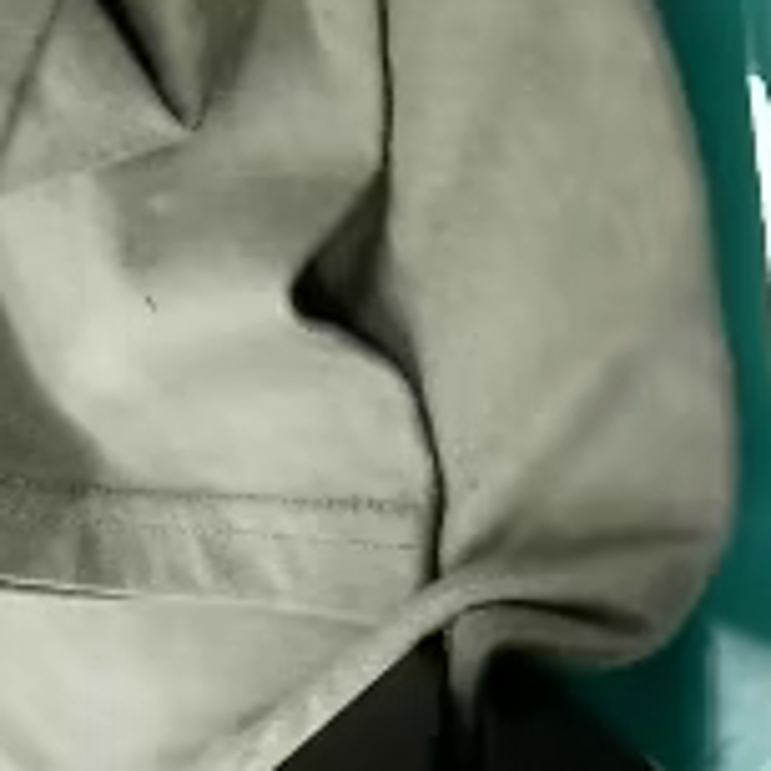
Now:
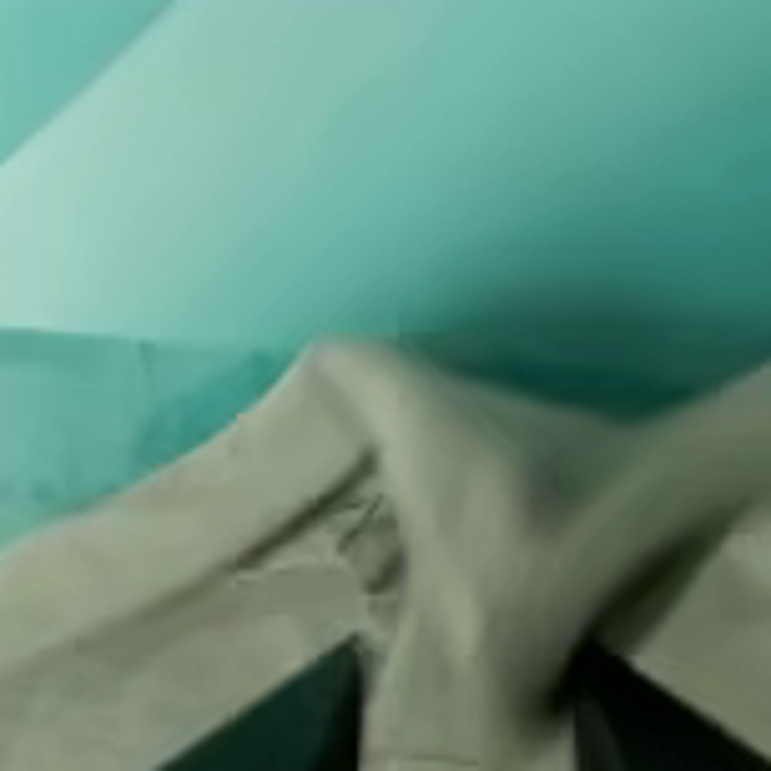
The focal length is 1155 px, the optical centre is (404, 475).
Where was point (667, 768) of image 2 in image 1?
on the gripper
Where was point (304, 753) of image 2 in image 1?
on the gripper
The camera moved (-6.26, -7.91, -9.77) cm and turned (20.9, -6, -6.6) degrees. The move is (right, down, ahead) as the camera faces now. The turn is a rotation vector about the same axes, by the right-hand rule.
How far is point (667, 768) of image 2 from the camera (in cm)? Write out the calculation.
Match in image 1: it moves with the camera, so can't triangulate
Depth by eye ~ 11.9 cm
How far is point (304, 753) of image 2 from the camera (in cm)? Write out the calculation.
Match in image 1: it moves with the camera, so can't triangulate
Depth by eye ~ 12.6 cm
